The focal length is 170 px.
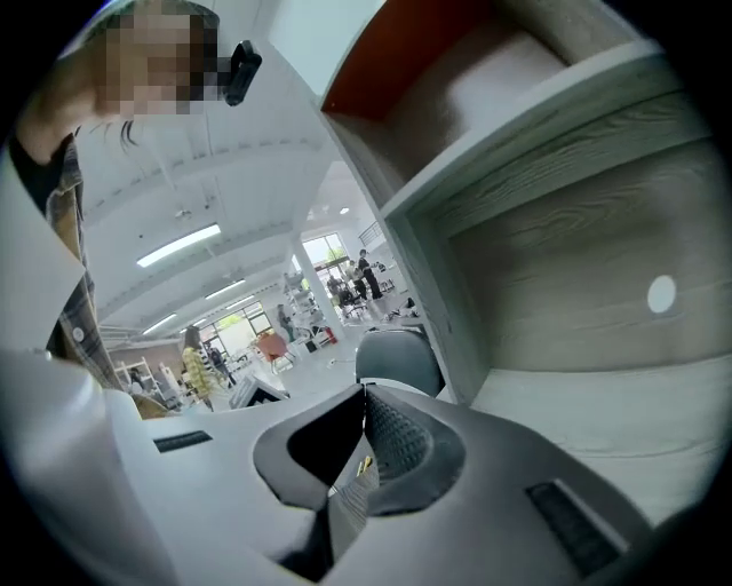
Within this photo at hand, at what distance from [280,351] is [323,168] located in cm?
369.4

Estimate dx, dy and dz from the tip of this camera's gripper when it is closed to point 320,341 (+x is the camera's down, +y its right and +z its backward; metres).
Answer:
(0.947, -1.006, -3.654)

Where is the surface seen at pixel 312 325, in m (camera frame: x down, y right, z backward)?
(0.660, -1.239, -3.912)

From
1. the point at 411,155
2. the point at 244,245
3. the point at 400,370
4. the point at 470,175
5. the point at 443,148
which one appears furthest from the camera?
the point at 244,245

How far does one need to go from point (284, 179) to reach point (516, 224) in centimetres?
273.9

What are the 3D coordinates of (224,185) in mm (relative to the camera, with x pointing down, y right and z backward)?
(-1346, -1695, -1501)

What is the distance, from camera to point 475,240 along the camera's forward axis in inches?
9.36

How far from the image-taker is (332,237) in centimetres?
426.5

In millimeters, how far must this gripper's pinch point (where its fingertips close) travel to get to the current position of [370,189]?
213

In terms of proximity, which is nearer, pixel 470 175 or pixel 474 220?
pixel 470 175

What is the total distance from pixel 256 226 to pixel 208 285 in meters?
2.217

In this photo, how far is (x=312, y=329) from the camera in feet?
12.817

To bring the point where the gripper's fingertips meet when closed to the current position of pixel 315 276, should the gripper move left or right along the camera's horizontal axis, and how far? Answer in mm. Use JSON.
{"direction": "left", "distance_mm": 1075}

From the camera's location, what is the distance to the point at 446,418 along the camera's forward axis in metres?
0.061

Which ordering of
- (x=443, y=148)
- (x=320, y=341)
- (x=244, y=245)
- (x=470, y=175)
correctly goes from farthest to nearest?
(x=320, y=341), (x=244, y=245), (x=443, y=148), (x=470, y=175)

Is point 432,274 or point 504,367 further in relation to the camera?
point 504,367

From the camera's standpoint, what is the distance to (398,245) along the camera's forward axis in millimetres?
205

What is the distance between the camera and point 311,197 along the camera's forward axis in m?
2.544

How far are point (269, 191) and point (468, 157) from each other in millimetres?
2861

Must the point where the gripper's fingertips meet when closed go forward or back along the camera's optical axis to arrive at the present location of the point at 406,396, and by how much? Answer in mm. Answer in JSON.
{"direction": "back", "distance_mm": 22}

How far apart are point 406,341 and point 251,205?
292.9 cm

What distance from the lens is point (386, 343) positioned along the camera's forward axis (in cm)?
60.1

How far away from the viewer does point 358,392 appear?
95mm

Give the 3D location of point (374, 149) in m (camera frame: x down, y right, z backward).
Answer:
(-0.235, 0.014, -0.222)

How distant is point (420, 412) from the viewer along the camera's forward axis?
2.67 inches

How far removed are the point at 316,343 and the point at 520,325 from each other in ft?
12.819
